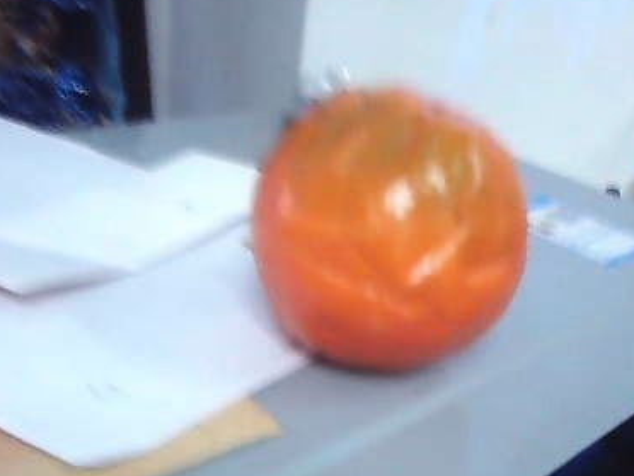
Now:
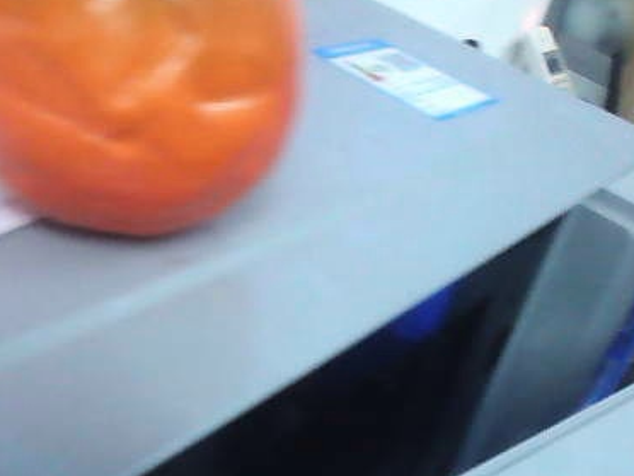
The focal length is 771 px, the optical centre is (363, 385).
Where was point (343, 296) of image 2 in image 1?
[557, 418]
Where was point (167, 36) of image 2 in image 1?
[445, 228]
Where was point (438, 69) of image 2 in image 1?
[597, 221]
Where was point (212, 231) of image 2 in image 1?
[443, 366]
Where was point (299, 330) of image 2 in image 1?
[526, 446]
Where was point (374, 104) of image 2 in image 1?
[551, 255]
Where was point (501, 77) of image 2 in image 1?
out of view
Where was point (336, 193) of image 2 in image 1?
[534, 332]
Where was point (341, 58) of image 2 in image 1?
hidden
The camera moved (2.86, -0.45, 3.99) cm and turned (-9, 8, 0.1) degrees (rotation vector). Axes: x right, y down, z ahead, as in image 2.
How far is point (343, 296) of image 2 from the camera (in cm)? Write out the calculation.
Same point in image 1: (557, 418)
Lens distortion: small
Corrected for the turn = (557, 418) rotated by (9, -8, -0.1) degrees = (446, 297)
Parallax in x = 446 - 343 = 103 px
Pixels from centre = 446 - 363 = 83 px
Depth = (focal length × move right - pixels from centre × move ahead) / parallax = (771 × 2.86 - 83 × 3.99) / 103 = (2205.06 - 331.17) / 103 = 1873.89 / 103 = 18.2 cm
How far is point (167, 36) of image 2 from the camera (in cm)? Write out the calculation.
Same point in image 1: (445, 228)
Lens distortion: small
Corrected for the turn = (445, 228) rotated by (9, -8, -0.1) degrees = (338, 98)
Parallax in x = 338 - 167 = 171 px
Pixels from centre = 338 - 363 = -25 px
Depth = (focal length × move right - pixels from centre × move ahead) / parallax = (771 × 2.86 - (-25) × 3.99) / 171 = (2205.06 - (-99.75)) / 171 = 2304.81 / 171 = 13.5 cm
